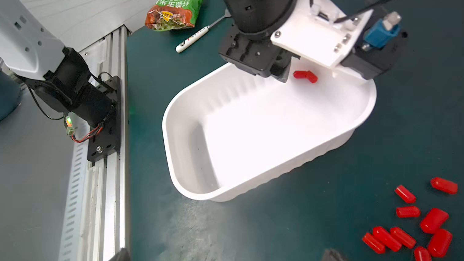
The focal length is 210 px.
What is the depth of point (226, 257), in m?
0.255
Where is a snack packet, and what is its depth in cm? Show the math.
Pixel: (173, 12)
Edges: (147, 13), (200, 6)
Span in the image = sqrt((200 - 147)^2 + (13 - 6)^2) = 53 px
Real span: about 12.5 cm
Depth = focal length * real span / span in the image = 210 * 12.5 / 53 = 49.5 cm
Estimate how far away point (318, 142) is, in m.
0.219
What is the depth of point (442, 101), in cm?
25.4
